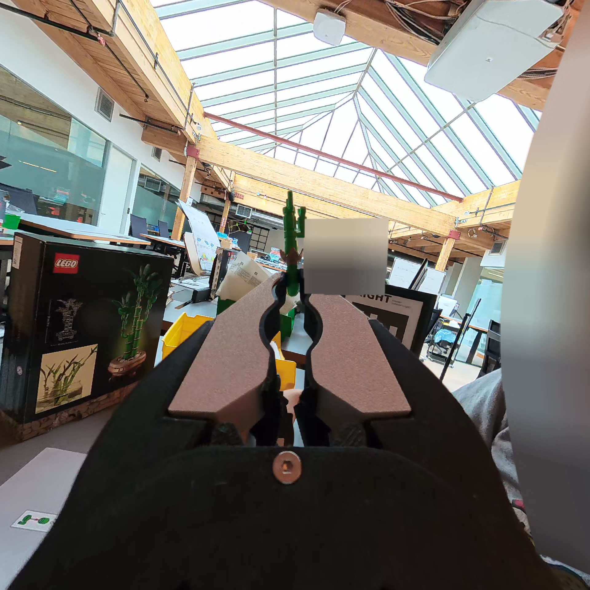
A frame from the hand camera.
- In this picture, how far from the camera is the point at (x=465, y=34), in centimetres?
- 148.2 centimetres.
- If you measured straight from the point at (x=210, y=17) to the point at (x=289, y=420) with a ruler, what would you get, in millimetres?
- 6282 millimetres.
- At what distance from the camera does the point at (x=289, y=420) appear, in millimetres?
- 355 millimetres.
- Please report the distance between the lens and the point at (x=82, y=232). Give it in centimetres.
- 212.1 centimetres.
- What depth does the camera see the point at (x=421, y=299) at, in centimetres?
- 62.3 centimetres.
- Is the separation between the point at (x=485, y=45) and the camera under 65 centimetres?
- Nope.
